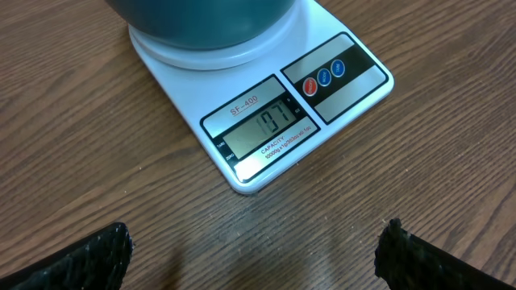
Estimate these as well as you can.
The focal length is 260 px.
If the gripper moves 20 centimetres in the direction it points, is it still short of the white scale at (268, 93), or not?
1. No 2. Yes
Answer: 1. No
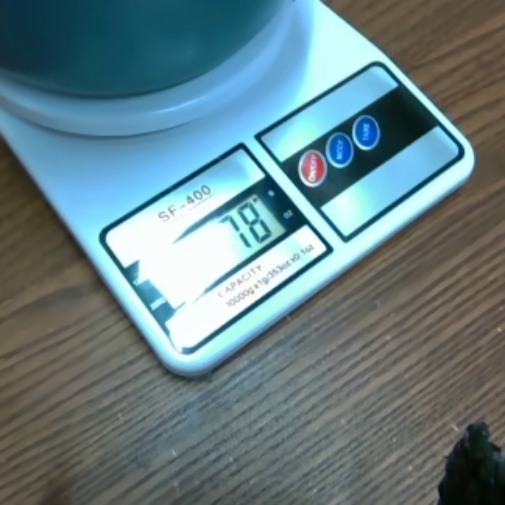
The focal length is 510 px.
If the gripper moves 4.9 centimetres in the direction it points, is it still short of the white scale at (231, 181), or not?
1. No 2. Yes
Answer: 2. Yes
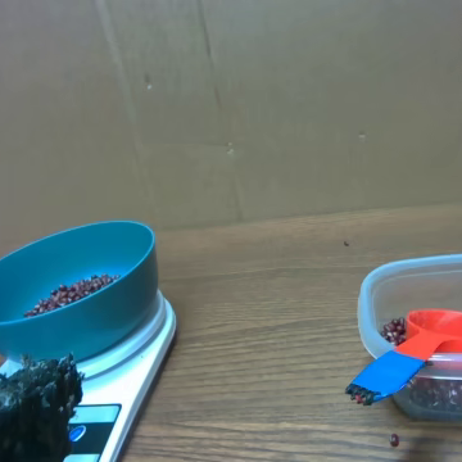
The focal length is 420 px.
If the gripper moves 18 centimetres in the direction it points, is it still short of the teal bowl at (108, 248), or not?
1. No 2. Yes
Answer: 2. Yes
